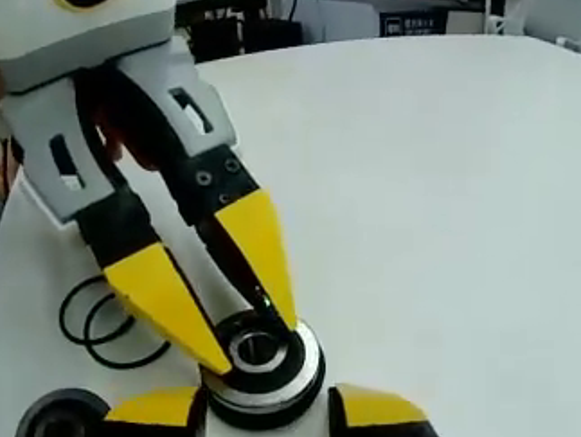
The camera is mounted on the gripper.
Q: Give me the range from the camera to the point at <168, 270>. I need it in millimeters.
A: Approx. 111 millimeters.
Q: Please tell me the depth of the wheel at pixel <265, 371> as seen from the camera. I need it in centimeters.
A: Approx. 11.5 centimeters.
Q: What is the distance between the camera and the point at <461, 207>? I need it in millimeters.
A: Approx. 211 millimeters.
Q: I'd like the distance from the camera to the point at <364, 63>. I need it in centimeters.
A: Approx. 48.8 centimeters.
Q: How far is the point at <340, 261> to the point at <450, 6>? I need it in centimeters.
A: Approx. 235.2 centimeters.
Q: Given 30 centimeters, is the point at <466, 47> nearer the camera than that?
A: No.
